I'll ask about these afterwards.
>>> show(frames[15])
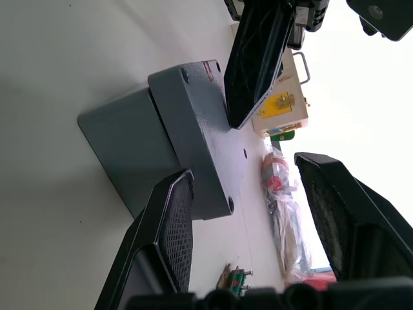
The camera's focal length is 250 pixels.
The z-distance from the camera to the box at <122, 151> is 10.9 centimeters.
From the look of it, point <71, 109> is 9.8 centimeters from the camera.
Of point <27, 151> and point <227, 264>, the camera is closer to point <27, 151>.
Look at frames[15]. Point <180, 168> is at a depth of 11.1 centimeters.
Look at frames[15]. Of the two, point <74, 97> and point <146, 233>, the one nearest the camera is point <146, 233>.
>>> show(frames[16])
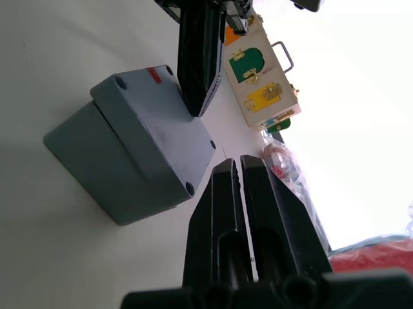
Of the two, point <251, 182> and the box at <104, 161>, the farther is the box at <104, 161>.
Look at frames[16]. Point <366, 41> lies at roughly 75.3 centimeters from the camera.
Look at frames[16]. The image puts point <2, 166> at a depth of 9.4 centimeters.
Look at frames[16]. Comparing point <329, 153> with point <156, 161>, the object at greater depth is point <329, 153>.
